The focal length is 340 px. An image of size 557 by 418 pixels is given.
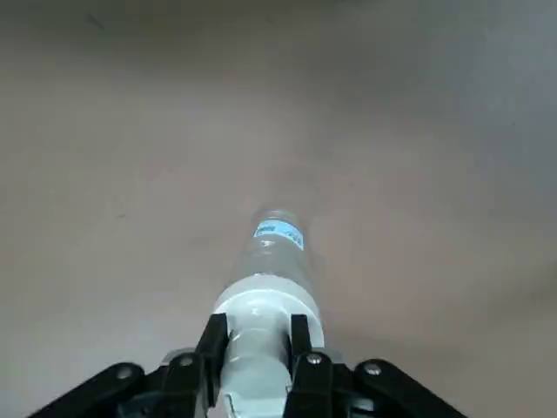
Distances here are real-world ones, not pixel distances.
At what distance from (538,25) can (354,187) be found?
9.77 inches

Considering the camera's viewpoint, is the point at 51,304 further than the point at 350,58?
Yes

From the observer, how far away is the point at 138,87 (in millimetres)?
361

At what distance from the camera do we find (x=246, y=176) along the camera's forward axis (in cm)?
37.6

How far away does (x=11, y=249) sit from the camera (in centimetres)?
39.4

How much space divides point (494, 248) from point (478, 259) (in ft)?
0.072

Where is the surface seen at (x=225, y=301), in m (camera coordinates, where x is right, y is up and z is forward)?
(-0.026, -0.043, 0.160)

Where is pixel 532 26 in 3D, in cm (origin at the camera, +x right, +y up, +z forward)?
(26.1, 19.0, 34.7)

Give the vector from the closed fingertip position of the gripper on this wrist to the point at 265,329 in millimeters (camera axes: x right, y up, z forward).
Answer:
(2, 5, -16)

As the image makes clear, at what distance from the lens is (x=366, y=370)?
3.98 inches

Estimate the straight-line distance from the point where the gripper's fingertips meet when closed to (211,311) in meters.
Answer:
0.268

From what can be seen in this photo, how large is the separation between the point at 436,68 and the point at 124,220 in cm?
38.3

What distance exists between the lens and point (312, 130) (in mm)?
367

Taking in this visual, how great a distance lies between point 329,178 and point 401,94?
0.117 m

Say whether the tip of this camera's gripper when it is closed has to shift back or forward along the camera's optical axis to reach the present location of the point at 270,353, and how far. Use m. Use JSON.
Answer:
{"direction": "back", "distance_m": 0.027}

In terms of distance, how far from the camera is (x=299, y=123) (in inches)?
14.40

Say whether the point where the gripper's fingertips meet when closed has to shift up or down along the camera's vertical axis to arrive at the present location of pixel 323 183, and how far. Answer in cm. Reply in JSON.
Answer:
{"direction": "up", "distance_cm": 8.5}

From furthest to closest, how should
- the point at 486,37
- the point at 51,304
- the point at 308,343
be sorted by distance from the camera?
1. the point at 51,304
2. the point at 486,37
3. the point at 308,343

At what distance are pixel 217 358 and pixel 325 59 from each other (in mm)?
323

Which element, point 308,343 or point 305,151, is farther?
point 305,151

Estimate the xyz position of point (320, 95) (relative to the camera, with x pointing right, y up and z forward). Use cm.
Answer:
(4.4, 12.3, 36.1)

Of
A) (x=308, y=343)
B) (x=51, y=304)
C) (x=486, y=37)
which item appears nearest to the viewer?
(x=308, y=343)

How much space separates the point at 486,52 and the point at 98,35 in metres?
0.409

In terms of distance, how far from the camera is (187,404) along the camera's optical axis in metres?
0.084

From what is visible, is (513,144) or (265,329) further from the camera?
(513,144)

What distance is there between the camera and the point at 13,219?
388 mm

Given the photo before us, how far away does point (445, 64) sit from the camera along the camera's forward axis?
0.354 metres
